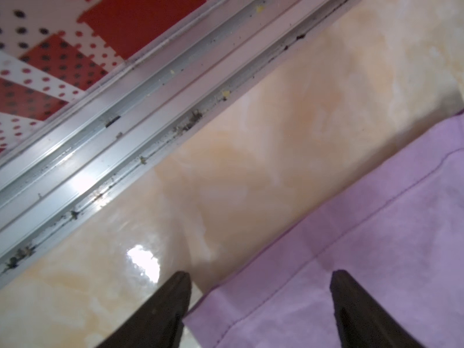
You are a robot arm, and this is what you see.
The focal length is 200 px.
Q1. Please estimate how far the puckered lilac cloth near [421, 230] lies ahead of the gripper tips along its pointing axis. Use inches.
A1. 0.7 inches

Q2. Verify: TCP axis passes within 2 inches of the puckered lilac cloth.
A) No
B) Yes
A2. A

